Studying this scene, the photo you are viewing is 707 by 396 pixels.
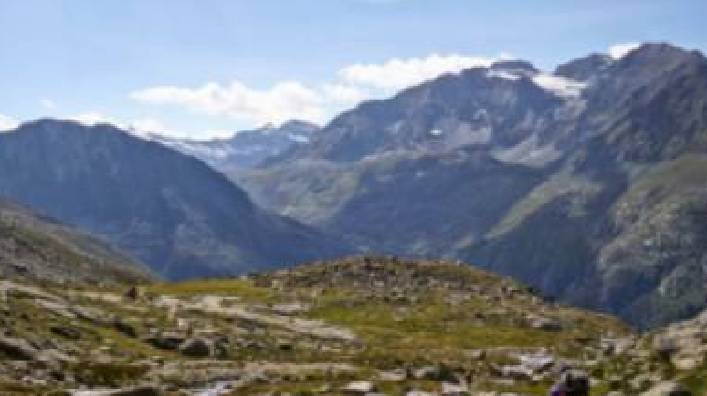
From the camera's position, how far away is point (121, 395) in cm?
3765

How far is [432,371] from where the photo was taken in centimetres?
6226

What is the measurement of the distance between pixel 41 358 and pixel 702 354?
4999 centimetres

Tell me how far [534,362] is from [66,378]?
4565 centimetres

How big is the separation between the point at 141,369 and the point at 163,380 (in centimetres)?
379

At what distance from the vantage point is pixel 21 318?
75.0 meters

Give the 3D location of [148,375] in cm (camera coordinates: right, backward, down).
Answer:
(-1622, -5880, 1404)

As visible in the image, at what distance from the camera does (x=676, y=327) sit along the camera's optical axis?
39394mm

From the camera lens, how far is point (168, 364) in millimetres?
69084

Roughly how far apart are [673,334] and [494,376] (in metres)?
29.7

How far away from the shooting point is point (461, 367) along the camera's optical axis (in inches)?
2805

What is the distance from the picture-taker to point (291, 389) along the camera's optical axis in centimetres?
4936

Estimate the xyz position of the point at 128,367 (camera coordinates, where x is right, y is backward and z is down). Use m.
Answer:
(-18.14, -59.81, 13.71)

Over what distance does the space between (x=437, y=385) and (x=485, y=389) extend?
3.36 meters

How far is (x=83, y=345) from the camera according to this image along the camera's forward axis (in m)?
73.1

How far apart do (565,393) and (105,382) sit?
37733mm

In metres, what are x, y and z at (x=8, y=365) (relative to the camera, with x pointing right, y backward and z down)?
(-25.11, -53.38, 12.22)

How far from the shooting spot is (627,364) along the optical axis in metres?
43.1
